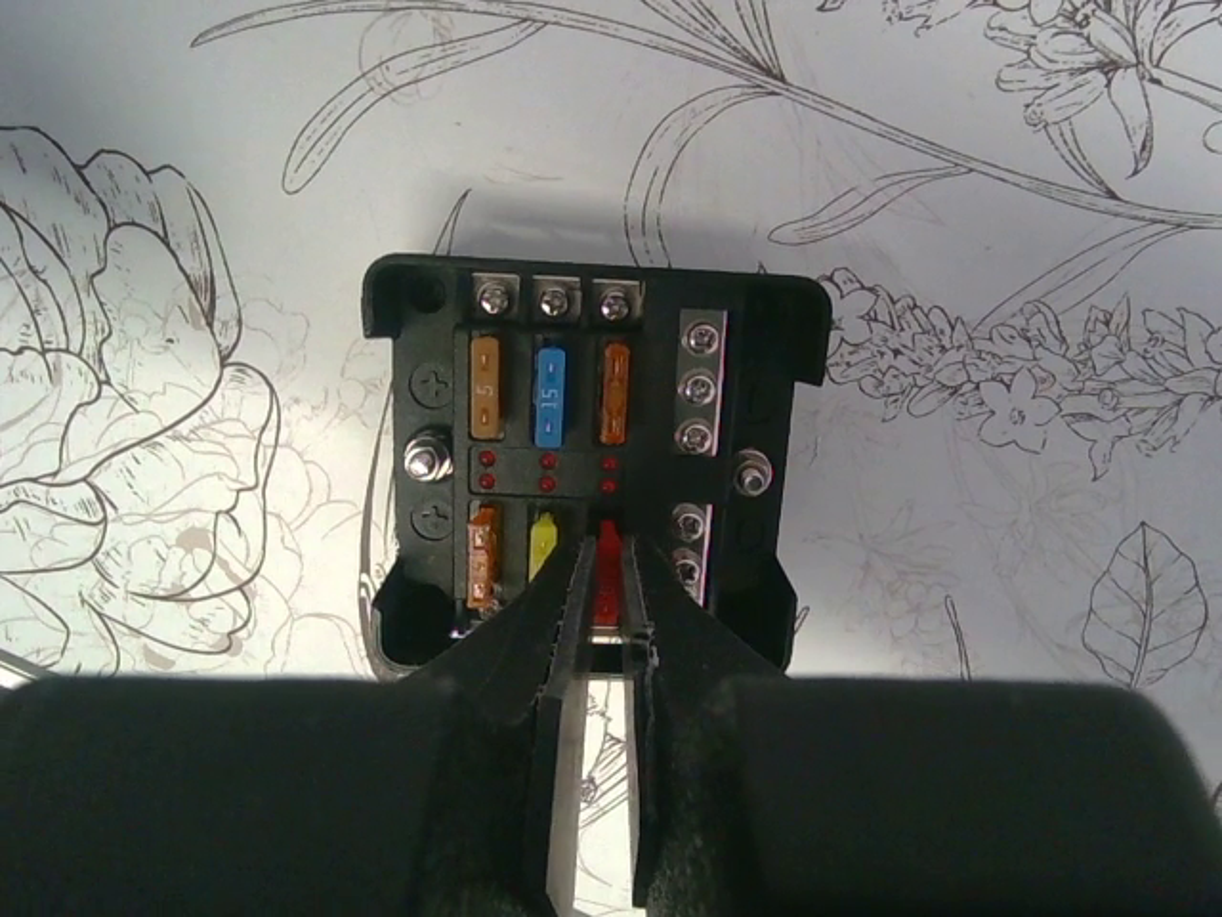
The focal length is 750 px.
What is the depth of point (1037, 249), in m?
0.17
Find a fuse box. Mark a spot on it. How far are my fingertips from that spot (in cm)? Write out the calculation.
Where the fingertips would meet: pixel (588, 554), depth ≈ 14.9 cm
Fuse box: pixel (604, 402), depth ≈ 15.3 cm
Forward = object depth - fingertip depth = 15.3 - 14.9 = 0.4 cm
Right of the fingertips ≈ 0.3 cm
Down from the fingertips ≈ -3.0 cm
Straight-line distance = sqrt(forward^2 + right^2 + down^2) = sqrt(0.4^2 + 0.3^2 + (-3.0)^2) = 3.0 cm
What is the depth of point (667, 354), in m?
0.15
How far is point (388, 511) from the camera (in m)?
0.18
